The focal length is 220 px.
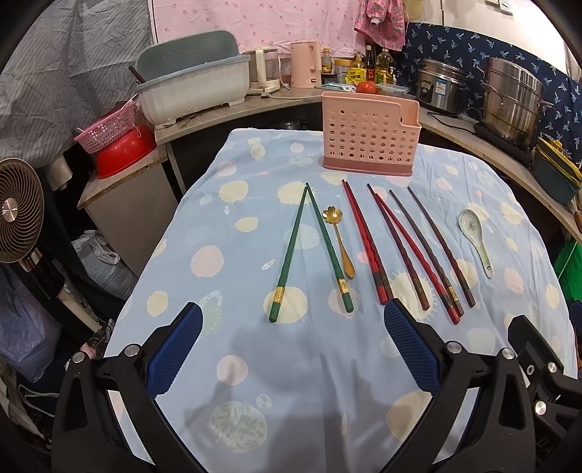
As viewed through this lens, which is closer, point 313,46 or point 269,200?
point 269,200

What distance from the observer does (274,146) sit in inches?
18.73

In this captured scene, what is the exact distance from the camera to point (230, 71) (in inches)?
22.56

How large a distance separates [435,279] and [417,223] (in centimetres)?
10.4

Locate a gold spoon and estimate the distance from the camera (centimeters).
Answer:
[338,240], 28.9 centimeters

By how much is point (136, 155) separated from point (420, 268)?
85.3cm

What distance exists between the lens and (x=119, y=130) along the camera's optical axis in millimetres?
543

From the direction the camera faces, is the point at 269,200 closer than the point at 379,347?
No

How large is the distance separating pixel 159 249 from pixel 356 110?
0.385 m

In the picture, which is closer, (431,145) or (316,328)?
(316,328)

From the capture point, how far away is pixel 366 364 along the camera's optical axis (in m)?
0.175

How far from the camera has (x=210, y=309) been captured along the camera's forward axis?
0.222 metres

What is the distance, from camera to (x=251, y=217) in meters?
0.326

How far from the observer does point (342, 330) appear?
0.202 m

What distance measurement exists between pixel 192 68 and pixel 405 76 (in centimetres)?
127.7

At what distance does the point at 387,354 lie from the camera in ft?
0.585

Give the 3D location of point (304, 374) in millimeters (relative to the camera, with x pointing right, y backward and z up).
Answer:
(11, -173, -123)

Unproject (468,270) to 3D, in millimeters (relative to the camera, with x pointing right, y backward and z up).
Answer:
(238, -230, -47)
